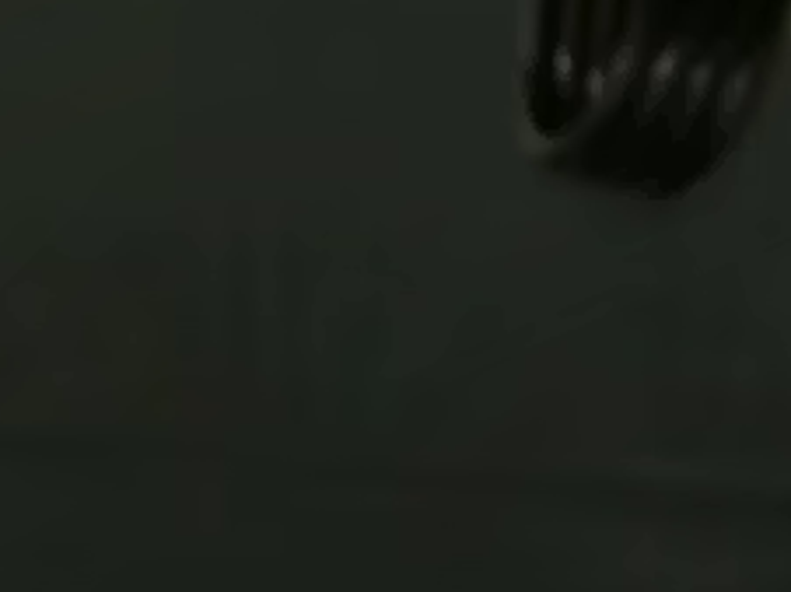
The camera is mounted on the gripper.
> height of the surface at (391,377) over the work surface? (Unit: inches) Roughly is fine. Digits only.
0
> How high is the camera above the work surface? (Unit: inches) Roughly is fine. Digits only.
11
